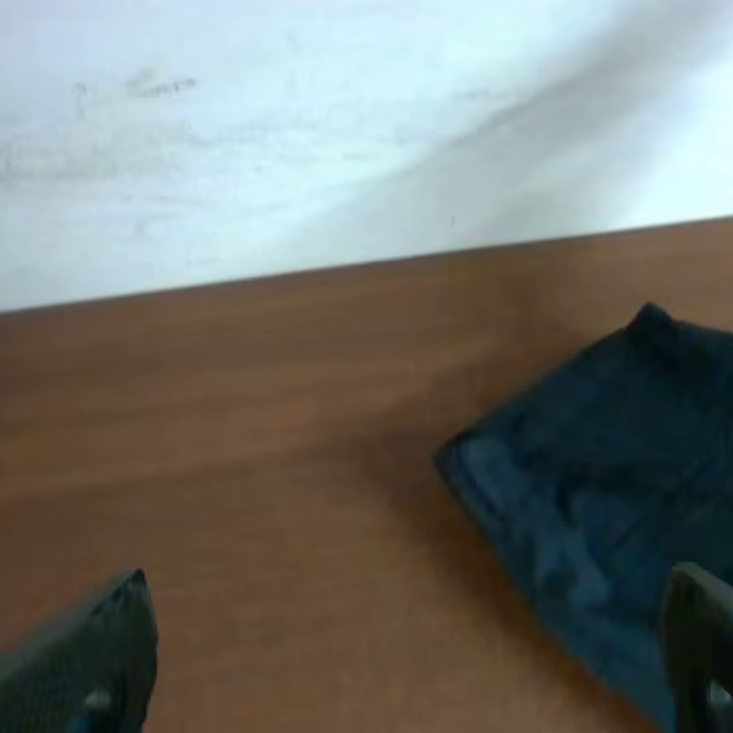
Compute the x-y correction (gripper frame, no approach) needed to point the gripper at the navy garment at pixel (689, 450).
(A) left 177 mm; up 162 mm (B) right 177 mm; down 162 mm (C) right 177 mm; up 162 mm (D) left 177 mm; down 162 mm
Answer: (B)
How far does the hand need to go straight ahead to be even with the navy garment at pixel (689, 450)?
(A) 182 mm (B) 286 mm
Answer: (B)
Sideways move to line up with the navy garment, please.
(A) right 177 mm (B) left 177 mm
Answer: (A)
